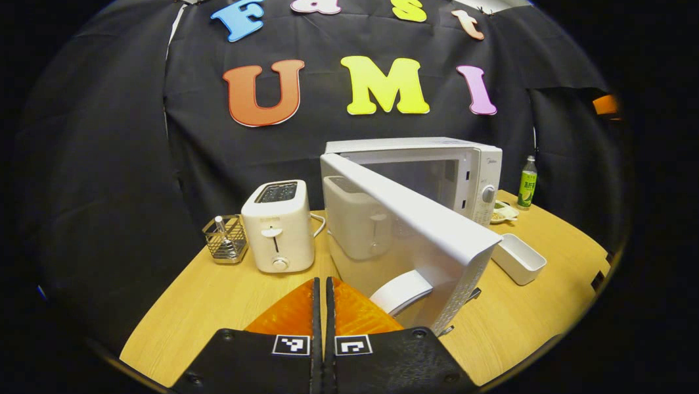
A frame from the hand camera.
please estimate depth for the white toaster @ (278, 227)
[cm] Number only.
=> 34.9
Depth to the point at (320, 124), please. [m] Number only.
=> 0.722
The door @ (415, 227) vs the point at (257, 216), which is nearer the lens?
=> door @ (415, 227)
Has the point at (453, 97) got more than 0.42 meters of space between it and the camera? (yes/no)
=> yes
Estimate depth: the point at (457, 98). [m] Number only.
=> 0.769
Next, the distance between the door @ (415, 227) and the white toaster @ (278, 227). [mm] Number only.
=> 283
